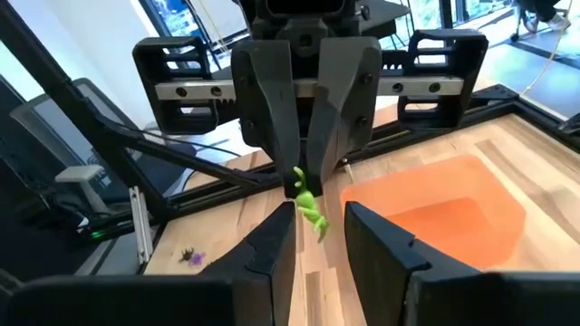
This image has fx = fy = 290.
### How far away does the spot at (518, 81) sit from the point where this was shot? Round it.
About 210 cm

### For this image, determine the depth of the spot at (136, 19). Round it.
About 303 cm

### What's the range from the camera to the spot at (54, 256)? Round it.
About 204 cm

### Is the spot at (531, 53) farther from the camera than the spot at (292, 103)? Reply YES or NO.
YES

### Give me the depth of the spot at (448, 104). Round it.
About 17 cm

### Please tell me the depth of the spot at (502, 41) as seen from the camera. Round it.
About 267 cm

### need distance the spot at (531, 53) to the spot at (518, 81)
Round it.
About 45 cm

